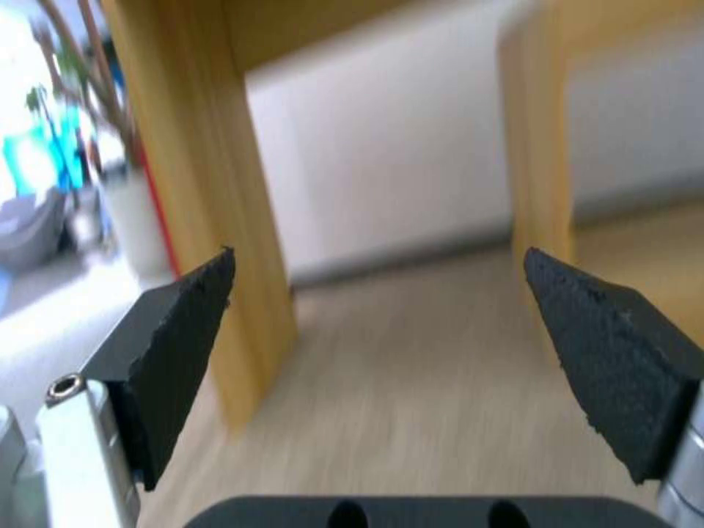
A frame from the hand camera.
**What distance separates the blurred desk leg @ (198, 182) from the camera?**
28.1 in

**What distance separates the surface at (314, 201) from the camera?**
48.9 in

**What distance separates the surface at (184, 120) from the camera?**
27.3 in

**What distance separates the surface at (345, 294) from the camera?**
50.3 in

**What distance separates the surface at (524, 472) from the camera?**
20.6 in

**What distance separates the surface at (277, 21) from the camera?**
31.6 in

